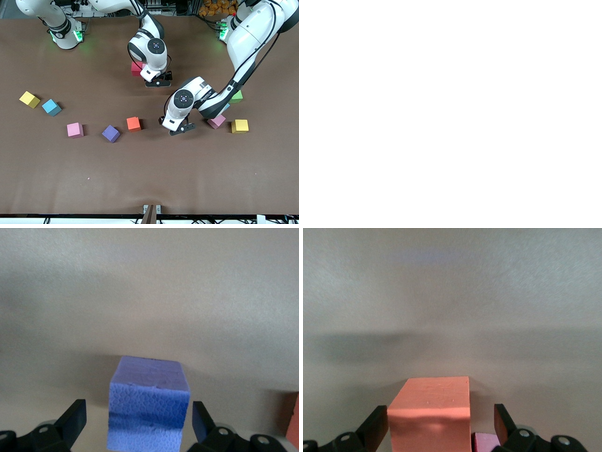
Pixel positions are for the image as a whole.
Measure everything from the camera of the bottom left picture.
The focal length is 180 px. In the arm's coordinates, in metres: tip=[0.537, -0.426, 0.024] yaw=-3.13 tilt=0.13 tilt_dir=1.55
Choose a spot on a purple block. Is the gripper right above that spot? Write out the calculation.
Purple block: at (148, 403)
Spot straight below the gripper: (139, 410)
Gap right in the picture ≈ 0.009 m
Gap up in the picture ≈ 0.026 m
Picture right, in the arm's axes = (cos(yaw), sin(yaw)) = (cos(-3.13), sin(-3.13)) = (-1.000, -0.012)
Picture up, in the arm's axes = (-sin(yaw), cos(yaw)) = (0.012, -1.000)
Move = gap right × picture right + gap up × picture up = 0.009 × (-1.000, -0.012) + 0.026 × (0.012, -1.000) = (-0.009, -0.026) m
Goal = tip + move = (0.537, -0.426) + (-0.009, -0.026) = (0.528, -0.452) m
Length of the move = √((-0.009)² + (-0.026)²) = 0.028 m
Lined up (within 0.02 m)? 0.028 ≥ 0.02, so no
